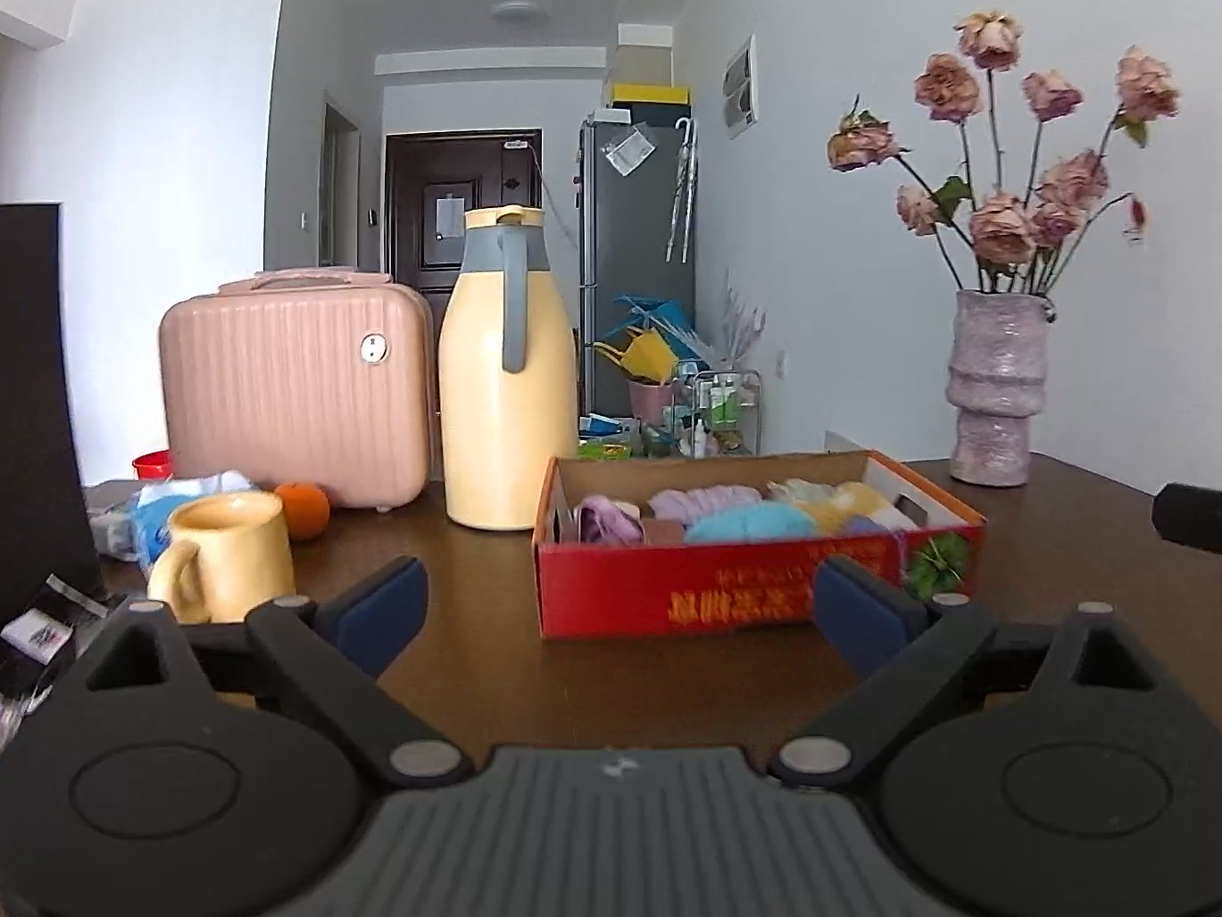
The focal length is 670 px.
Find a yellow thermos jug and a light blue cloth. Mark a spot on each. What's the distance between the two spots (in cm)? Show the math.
Yellow thermos jug: at (505, 344), depth ≈ 56.9 cm
Light blue cloth: at (759, 521), depth ≈ 46.3 cm
Gap in the image plane ≈ 23.9 cm
Depth gap = 56.9 - 46.3 = 10.6 cm
Distance = √(gap in the image plane² + depth gap²) = √(23.9² + 10.6²) = 26.1 cm
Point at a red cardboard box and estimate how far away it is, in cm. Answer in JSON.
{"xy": [594, 589], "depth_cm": 41.4}
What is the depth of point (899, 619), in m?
0.104
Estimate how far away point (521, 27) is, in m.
3.781
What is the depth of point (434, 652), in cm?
40.0
